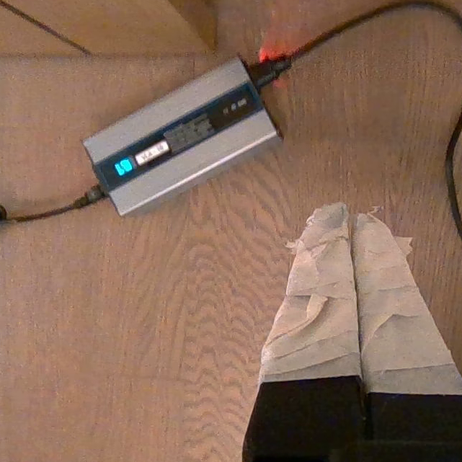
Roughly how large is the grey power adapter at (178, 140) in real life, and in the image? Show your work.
True span ≈ 22.0 cm
Edge pixels: (99, 181), (260, 98)
Apparent span = √((260 − 99)² + (181 − 98)²) = 181 px
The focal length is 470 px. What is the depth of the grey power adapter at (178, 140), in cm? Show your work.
Distance from the camera = focal length × true span ÷ apparent span = 470 × 22.0 ÷ 181 = 57.1 cm
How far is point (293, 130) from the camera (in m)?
0.607
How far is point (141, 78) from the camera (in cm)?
61.2
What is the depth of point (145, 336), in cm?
65.0
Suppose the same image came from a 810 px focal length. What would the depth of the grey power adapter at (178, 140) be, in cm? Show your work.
Distance from the camera = focal length × true span ÷ apparent span = 810 × 22.0 ÷ 181 = 98.5 cm
